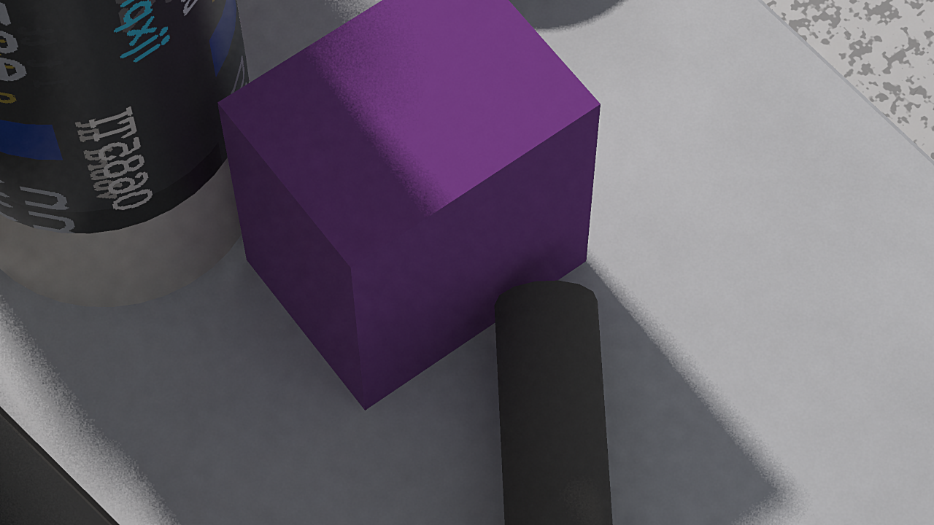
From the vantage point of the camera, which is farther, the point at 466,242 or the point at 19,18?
the point at 466,242

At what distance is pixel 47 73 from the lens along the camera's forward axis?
51.1 centimetres

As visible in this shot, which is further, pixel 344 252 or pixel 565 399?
pixel 565 399

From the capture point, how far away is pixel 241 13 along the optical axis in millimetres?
649

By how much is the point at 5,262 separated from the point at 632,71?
0.550ft

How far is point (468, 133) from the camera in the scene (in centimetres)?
54.3

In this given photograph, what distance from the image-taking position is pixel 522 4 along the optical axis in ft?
2.133

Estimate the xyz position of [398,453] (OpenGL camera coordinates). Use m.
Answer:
(-0.016, -0.046, -0.593)

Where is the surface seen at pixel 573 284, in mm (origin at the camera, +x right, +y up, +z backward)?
(25, -5, -587)

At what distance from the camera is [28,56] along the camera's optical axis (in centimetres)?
50.4

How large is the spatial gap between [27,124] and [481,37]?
0.103m

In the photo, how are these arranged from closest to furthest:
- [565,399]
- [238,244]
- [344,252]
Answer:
1. [344,252]
2. [565,399]
3. [238,244]

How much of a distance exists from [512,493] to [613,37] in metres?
0.139

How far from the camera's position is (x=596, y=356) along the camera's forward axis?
58.4 centimetres

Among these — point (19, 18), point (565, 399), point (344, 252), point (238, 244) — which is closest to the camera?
point (19, 18)

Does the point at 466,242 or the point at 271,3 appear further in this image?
the point at 271,3

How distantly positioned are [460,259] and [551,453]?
0.161 feet

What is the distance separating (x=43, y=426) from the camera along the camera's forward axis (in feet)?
1.957

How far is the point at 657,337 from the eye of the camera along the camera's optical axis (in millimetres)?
607

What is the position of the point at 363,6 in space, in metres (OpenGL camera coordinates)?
(-0.027, 0.068, -0.650)

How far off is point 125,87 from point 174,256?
0.082m

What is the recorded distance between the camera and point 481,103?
1.794ft

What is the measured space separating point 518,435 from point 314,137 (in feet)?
0.283
